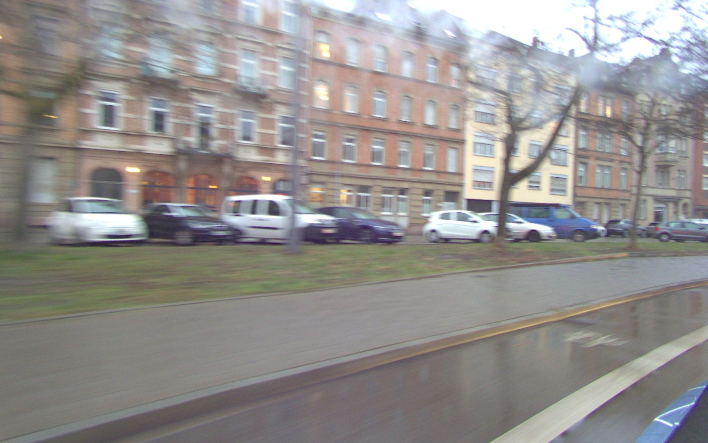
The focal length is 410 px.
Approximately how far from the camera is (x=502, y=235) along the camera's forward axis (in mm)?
13964

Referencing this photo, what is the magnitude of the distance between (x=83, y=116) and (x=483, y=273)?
73.6 feet

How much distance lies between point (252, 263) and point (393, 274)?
3204 millimetres

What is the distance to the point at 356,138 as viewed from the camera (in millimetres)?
29286

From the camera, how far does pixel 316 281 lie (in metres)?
7.91

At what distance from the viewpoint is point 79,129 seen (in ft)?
70.6

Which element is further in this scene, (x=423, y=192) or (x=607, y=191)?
(x=607, y=191)

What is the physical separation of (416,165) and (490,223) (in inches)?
578

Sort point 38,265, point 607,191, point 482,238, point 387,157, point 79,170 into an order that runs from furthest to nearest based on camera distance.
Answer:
point 607,191
point 387,157
point 79,170
point 482,238
point 38,265

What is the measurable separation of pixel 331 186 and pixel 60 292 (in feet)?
74.3

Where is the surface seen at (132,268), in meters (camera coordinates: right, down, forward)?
(-4.39, 0.90, 7.93)

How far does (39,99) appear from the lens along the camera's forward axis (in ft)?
28.0

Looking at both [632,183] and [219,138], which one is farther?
[632,183]

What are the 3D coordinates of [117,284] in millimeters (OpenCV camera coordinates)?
(-3923, 1012, 6633)

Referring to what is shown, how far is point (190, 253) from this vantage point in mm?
10169

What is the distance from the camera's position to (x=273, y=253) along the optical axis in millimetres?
10872

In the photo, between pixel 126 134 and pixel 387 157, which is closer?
pixel 126 134

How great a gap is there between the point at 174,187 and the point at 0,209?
8270 mm

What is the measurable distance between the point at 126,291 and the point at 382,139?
25639 mm

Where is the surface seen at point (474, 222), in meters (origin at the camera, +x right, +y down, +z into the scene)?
(5.23, 0.04, 17.87)

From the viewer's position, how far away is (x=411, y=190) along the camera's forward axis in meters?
31.3

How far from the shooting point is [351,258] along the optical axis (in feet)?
34.4

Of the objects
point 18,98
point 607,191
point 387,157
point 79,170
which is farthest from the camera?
point 607,191
